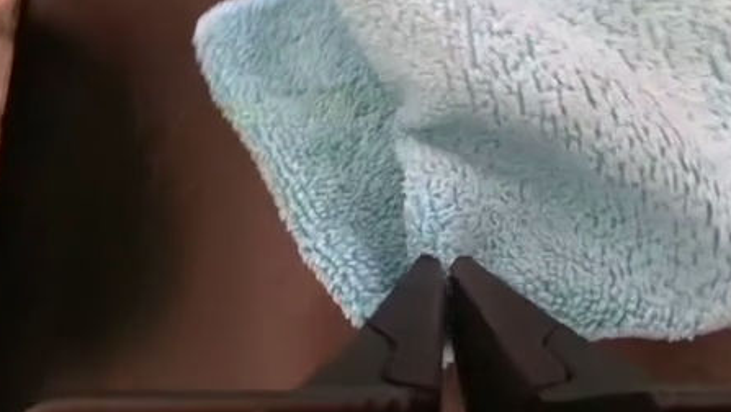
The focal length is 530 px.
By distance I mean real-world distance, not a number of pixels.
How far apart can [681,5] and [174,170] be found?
153mm

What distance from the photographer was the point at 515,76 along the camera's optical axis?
0.122 m

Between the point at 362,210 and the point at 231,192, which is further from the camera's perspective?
the point at 231,192

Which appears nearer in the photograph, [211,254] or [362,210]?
[362,210]

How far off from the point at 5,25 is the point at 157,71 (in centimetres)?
5.2

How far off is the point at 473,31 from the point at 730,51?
2.58 inches

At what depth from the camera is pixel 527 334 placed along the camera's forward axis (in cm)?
7.0

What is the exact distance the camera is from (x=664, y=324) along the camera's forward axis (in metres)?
0.121

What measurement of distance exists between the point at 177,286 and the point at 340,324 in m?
0.053

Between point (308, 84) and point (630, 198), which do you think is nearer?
point (630, 198)

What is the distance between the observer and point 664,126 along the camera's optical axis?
0.120 metres

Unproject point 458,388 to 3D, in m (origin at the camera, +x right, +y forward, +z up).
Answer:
(0.026, 0.146, -0.050)

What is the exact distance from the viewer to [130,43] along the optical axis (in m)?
0.178

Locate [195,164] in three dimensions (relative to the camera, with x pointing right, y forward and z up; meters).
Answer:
(-0.053, 0.169, 0.013)

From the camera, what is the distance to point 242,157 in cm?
16.6

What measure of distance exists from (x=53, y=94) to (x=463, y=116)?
0.142 m

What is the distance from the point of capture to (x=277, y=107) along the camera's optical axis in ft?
0.484

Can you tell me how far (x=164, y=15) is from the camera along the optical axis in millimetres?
176

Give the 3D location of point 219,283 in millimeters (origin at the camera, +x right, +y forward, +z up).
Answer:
(-44, 164, -23)

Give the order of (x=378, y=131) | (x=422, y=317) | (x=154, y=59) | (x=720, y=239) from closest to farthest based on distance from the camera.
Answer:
(x=422, y=317) < (x=720, y=239) < (x=378, y=131) < (x=154, y=59)

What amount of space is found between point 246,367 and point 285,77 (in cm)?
8.5

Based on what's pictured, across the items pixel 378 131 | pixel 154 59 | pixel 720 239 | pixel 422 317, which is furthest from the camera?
pixel 154 59

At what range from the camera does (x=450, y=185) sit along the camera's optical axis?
5.07 inches
